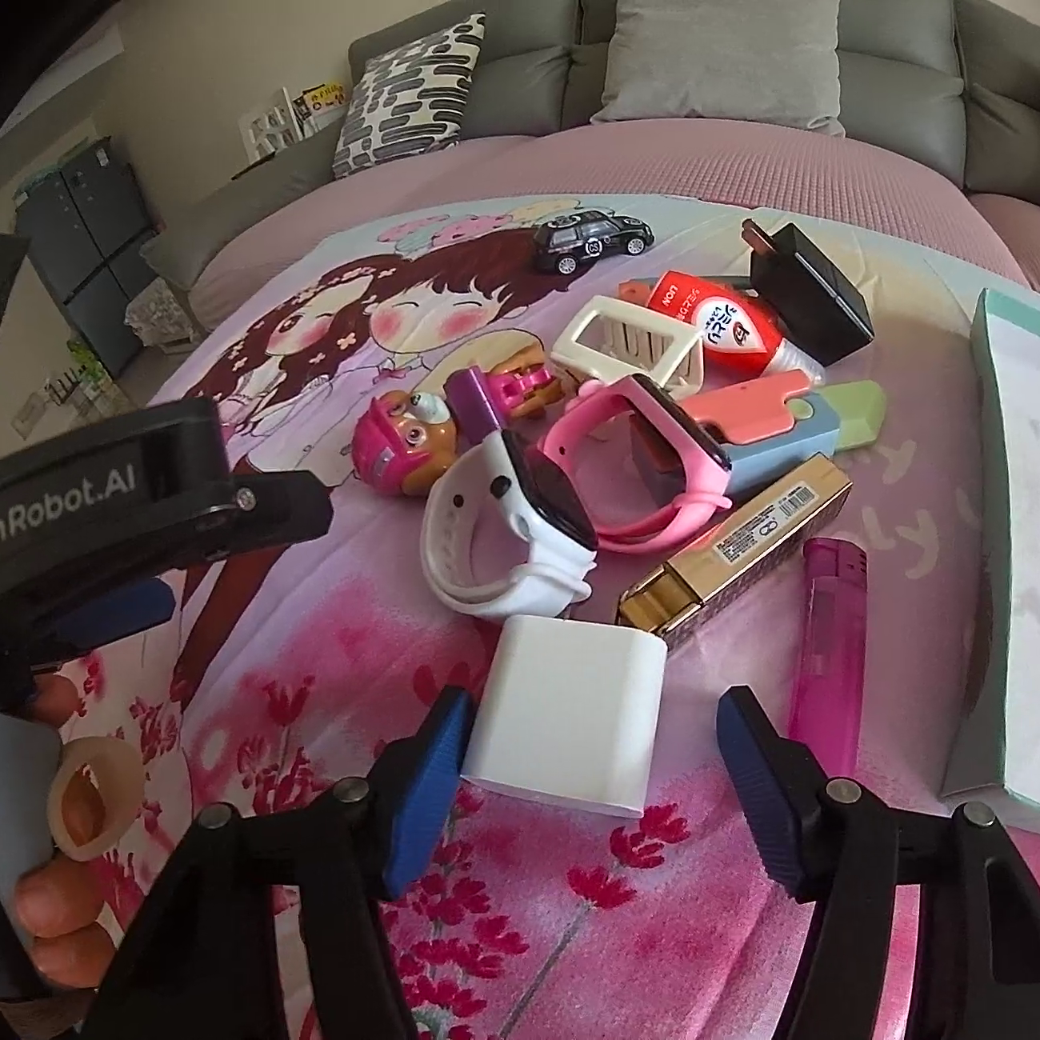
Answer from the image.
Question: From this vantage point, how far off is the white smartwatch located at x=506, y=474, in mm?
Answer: around 116 millimetres

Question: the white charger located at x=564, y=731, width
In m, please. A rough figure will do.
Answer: around 0.04 metres

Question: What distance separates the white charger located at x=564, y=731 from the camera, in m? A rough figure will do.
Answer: around 0.10 metres

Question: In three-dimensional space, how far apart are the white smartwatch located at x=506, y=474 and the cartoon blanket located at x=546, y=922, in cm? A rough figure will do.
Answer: around 11 centimetres

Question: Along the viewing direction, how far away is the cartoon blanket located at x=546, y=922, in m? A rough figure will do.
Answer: around 0.10 metres

